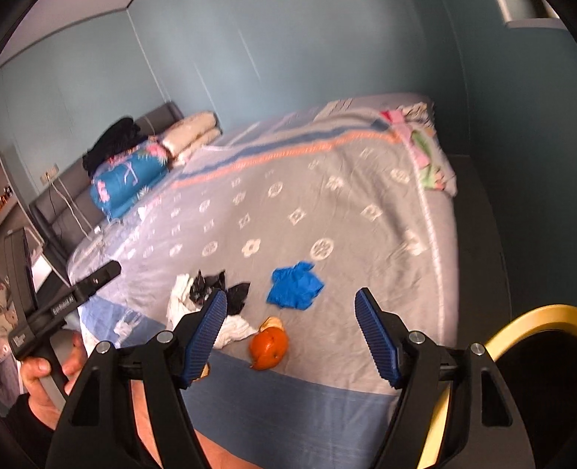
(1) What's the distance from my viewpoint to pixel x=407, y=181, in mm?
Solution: 408 millimeters
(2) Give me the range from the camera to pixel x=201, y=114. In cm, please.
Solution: 179.7 centimeters
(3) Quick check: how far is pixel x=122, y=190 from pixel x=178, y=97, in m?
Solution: 1.374 meters
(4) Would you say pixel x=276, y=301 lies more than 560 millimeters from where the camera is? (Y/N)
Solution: N
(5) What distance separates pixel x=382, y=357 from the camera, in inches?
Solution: 2.9 inches
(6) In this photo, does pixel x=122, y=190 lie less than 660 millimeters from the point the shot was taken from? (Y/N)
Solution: N
